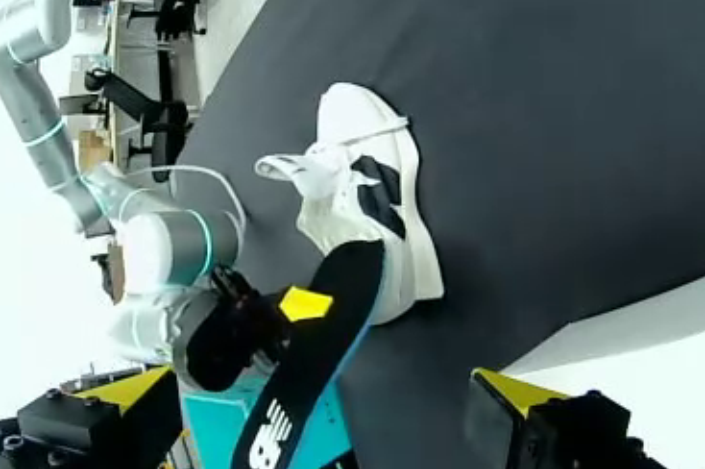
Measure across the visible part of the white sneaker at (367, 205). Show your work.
Real span ≈ 14.0 cm
Endpoints: (318, 245), (417, 166)
Span in the image = √((417 − 318)² + (245 − 166)²) = 127 px
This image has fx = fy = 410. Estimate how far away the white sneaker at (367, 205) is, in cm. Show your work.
Depth = focal length × real span ÷ span in the image = 410 × 14.0 ÷ 127 = 45.2 cm
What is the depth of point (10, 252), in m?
2.59
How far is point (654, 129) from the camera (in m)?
0.23
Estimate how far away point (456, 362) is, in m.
0.41
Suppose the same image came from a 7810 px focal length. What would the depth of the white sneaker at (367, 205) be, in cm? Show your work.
Depth = focal length × real span ÷ span in the image = 7810 × 14.0 ÷ 127 = 860.9 cm
